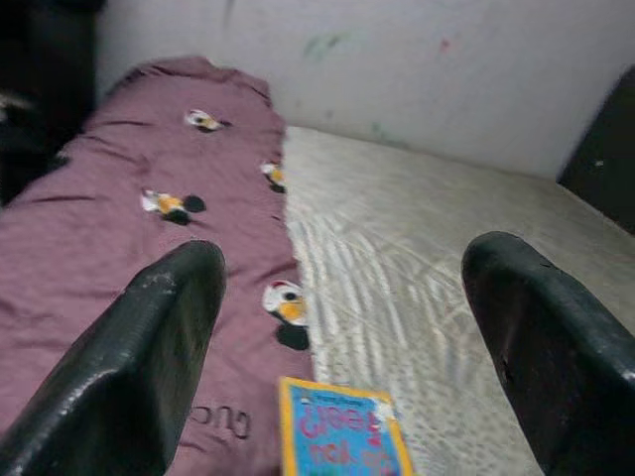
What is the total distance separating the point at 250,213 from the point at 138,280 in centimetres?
75.4

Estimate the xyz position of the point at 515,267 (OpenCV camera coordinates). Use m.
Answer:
(0.040, 0.006, 0.083)

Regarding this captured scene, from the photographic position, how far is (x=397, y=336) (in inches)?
25.78

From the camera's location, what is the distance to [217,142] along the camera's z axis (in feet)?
3.463

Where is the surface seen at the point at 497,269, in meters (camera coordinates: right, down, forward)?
(0.039, 0.007, 0.088)

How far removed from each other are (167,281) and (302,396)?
17.72 inches

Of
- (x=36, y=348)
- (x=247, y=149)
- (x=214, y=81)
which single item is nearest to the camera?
(x=36, y=348)

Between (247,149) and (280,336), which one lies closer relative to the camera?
(280,336)

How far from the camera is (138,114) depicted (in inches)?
40.73

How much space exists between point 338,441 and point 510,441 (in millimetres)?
247

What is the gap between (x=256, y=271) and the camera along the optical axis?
658 millimetres

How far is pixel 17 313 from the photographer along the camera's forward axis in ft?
1.582

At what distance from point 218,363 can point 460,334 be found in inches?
16.84

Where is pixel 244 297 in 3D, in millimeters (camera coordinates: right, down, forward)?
(-112, 90, 604)

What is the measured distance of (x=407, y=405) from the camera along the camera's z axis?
0.547 m

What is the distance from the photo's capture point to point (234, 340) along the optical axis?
1.760 feet

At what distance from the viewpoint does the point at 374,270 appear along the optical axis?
0.798 m

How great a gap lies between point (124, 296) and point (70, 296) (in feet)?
1.793

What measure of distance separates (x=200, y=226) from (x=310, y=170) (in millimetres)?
475

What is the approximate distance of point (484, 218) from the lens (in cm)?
118.0

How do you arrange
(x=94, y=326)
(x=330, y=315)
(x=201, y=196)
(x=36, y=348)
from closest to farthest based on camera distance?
1. (x=94, y=326)
2. (x=36, y=348)
3. (x=330, y=315)
4. (x=201, y=196)

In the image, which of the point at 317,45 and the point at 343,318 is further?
the point at 317,45

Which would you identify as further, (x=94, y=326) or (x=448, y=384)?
(x=448, y=384)
